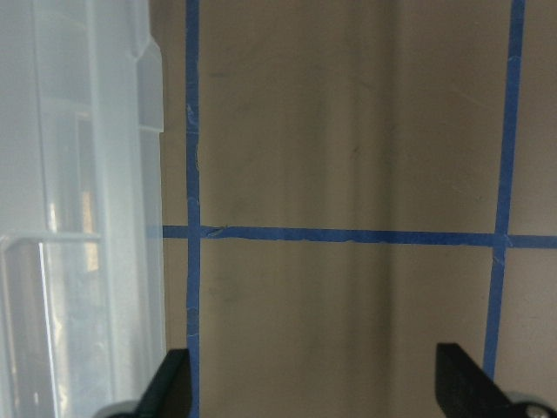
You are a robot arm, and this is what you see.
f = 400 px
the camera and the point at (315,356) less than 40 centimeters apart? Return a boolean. true
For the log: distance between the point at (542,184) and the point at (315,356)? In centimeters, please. 22 centimeters
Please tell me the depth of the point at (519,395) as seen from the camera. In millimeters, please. 327 millimeters
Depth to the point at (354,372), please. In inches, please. 13 inches
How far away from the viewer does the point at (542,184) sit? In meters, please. 0.31 meters
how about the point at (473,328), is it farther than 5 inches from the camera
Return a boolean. true
